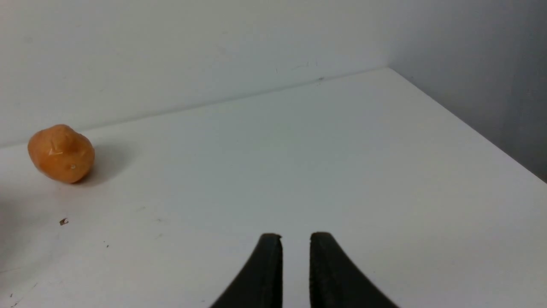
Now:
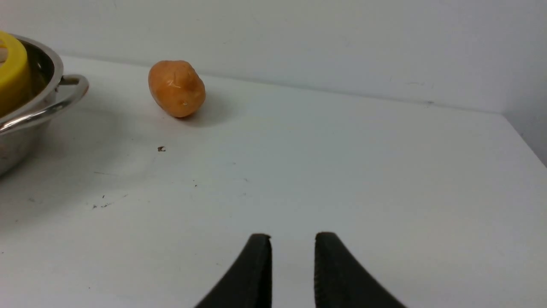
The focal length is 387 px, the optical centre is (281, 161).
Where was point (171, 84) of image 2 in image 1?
[51, 152]
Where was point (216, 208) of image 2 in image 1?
[135, 261]
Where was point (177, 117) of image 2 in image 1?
[72, 183]
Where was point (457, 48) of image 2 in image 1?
[324, 22]
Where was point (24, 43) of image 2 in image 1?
out of view
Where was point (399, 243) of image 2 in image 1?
[322, 223]
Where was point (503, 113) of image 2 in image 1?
[388, 65]
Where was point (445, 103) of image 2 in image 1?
[335, 75]
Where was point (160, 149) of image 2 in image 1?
[62, 222]
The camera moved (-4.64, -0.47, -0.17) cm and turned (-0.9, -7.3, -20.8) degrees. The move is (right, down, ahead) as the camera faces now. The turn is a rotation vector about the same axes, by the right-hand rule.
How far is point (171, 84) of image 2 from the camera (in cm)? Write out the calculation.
Match in image 1: (51, 152)
Lens distortion: small
Corrected for the turn = (51, 152) rotated by (0.9, 7.3, 20.8) degrees = (130, 79)
Shift in x = 130 - 171 = -41 px
Pixels from centre = 130 - 281 = -151 px
Depth = (focal length · move right - pixels from centre · move ahead) / shift = (387 · (-4.64) - (-151) · (-0.17)) / (-41) = (-1795.68 - 25.67) / (-41) = -1821.35 / (-41) = 44.4 cm
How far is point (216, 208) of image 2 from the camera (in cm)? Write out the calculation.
Match in image 1: (135, 261)
Lens distortion: small
Corrected for the turn = (135, 261) rotated by (0.9, 7.3, 20.8) degrees = (165, 204)
Shift in x = 165 - 216 = -51 px
Pixels from centre = 165 - 281 = -116 px
Depth = (focal length · move right - pixels from centre · move ahead) / shift = (387 · (-4.64) - (-116) · (-0.17)) / (-51) = (-1795.68 - 19.72) / (-51) = -1815.4 / (-51) = 35.6 cm
